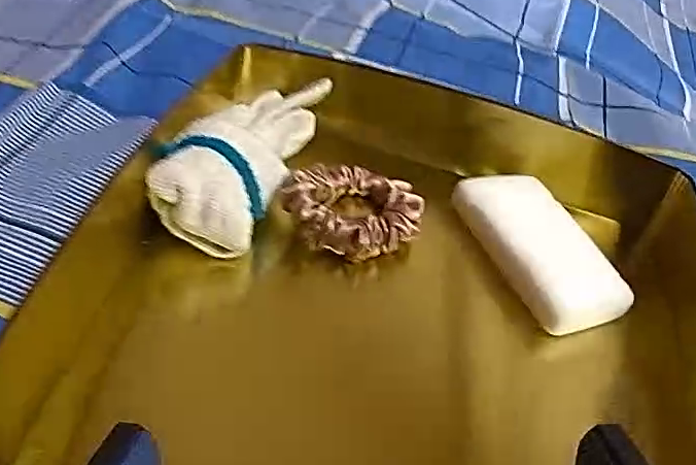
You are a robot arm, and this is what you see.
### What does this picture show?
A shiny gold tray on blue checked and striped fabric holds a white glove, a pinkish scrunchie and a white rounded block, with two dark gripper tips at the bottom edge.

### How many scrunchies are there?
one

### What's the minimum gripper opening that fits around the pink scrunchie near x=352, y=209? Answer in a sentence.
The pink scrunchie near x=352, y=209 is approximately 7 cm in width.

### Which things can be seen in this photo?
glove, scrunchie, white block, gold tray, patterned fabric, gripper tips

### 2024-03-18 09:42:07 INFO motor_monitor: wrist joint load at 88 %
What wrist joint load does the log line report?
88 %

